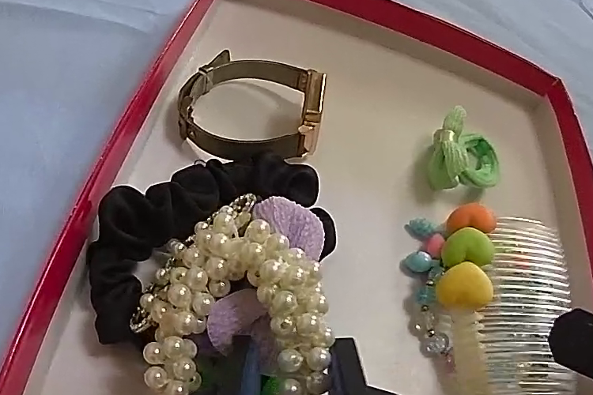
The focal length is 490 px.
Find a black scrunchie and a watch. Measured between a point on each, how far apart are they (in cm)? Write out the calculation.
Black scrunchie: pixel (136, 223), depth ≈ 14.4 cm
Watch: pixel (294, 144), depth ≈ 19.0 cm
Difference across the image ≈ 5.8 cm
Depth difference = 19.0 − 14.4 = 4.6 cm
Total distance = √(difference across the image² + depth difference²) = √(5.8² + 4.6²) = 7.4 cm
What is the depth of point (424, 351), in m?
0.17
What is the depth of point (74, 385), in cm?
13.3
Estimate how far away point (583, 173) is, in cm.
22.5
